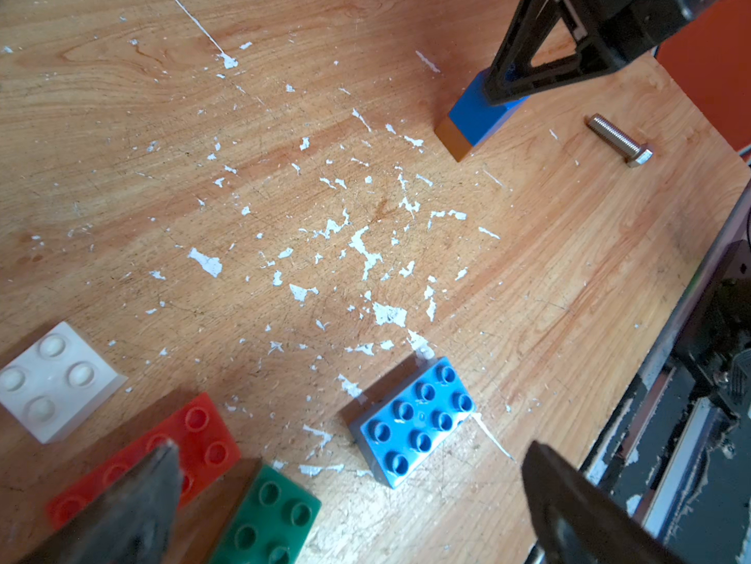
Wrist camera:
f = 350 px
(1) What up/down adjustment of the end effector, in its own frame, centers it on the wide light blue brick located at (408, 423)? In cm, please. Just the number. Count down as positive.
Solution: 6.1
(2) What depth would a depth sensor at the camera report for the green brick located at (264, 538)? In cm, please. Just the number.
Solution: 14.6
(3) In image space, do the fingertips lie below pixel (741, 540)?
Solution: No
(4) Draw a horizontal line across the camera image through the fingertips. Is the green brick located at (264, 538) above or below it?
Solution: Below
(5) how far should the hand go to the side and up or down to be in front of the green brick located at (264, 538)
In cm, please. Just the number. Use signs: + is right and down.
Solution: [-3.5, 7.4]
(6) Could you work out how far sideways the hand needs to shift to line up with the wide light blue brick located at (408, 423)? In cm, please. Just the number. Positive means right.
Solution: 3.2
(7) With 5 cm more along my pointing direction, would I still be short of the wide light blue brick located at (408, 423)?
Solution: Yes
